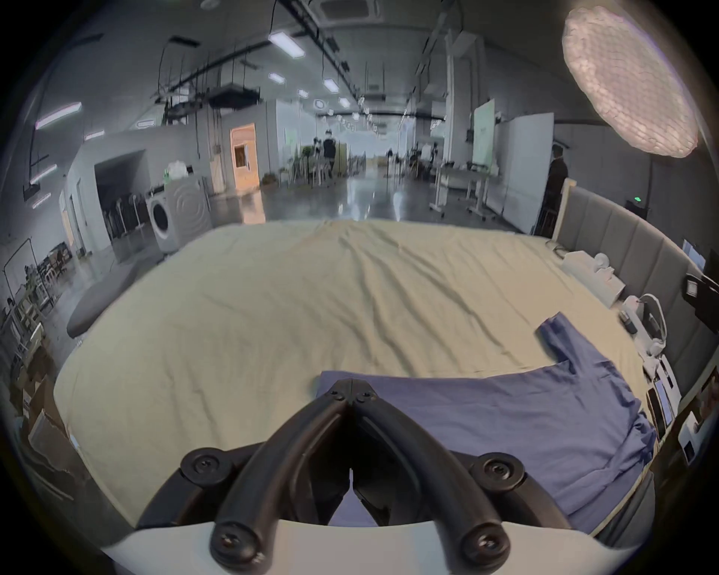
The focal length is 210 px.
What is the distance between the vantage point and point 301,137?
5.775 metres

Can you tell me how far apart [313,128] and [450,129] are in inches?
170.64

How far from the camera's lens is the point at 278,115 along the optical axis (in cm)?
487.1

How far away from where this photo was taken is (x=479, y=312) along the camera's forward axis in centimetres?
41.7

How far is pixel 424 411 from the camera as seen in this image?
0.818 ft

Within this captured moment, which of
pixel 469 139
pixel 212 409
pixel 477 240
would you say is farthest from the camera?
pixel 469 139

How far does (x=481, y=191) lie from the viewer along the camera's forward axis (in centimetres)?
311.6

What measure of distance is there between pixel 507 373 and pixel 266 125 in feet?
25.577

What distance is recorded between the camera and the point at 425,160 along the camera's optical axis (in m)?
5.828

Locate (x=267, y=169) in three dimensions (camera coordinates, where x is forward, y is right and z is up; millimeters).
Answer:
(5779, -3001, 3874)

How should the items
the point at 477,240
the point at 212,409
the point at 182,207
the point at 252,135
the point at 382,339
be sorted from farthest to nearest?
the point at 252,135, the point at 182,207, the point at 477,240, the point at 382,339, the point at 212,409

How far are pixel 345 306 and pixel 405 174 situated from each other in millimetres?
6788

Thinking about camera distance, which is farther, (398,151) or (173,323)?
(398,151)

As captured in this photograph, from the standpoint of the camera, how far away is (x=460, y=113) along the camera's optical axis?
3936 millimetres

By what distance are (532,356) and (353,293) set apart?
40.3 cm

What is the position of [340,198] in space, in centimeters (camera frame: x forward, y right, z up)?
(378.3, -37.1, 170.0)

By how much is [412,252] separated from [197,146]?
8.084 m

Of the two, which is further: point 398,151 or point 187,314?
point 398,151

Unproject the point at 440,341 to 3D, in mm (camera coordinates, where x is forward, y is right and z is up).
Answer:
(355, 144, -94)

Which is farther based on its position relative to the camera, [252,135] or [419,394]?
[252,135]

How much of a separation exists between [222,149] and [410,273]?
8218 mm

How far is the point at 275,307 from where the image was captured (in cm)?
43.1

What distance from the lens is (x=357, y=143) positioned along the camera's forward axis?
575.5 centimetres
